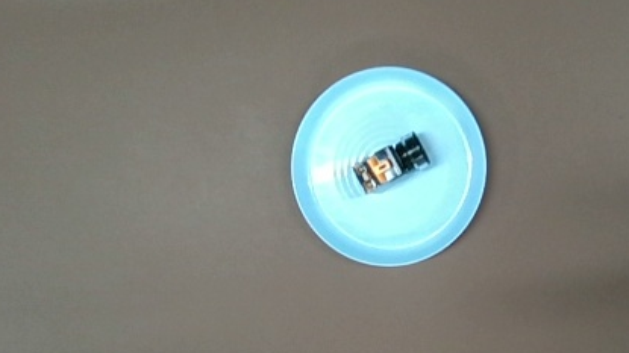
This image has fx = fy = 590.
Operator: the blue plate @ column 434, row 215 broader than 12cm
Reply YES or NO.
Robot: YES.
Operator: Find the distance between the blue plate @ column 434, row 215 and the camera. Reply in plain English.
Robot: Roughly 56.7cm from the viewpoint.
